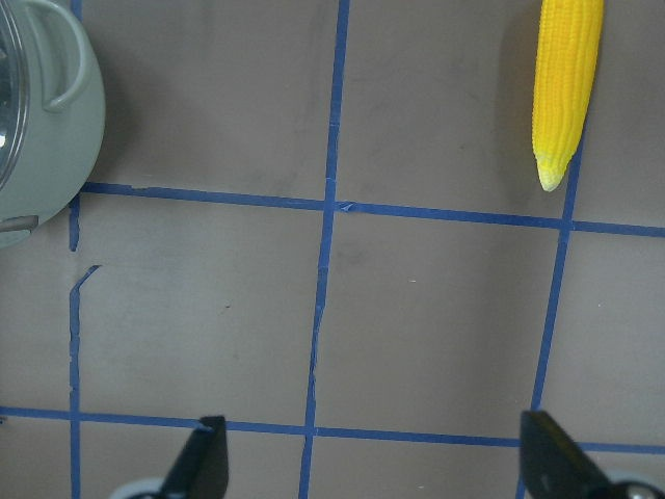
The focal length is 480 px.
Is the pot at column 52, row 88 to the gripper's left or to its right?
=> left
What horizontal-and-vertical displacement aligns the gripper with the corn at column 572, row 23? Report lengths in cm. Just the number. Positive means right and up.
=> (+18.6, +22.3)
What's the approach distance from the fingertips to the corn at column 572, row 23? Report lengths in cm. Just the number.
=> 27.2
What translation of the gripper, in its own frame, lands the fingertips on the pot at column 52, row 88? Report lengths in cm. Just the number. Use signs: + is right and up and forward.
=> (-20.7, +15.1, +18.3)
